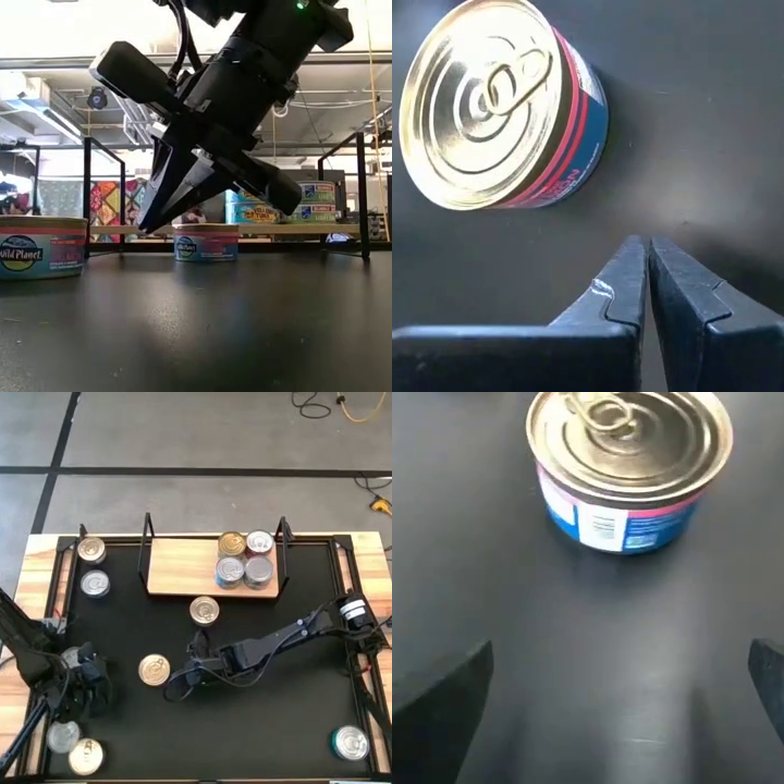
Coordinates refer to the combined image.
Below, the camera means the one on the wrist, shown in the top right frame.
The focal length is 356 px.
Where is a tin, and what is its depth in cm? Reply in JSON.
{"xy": [500, 103], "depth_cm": 13.3}
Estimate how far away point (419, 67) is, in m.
0.152
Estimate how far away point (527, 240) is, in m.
0.177
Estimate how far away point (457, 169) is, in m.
0.140
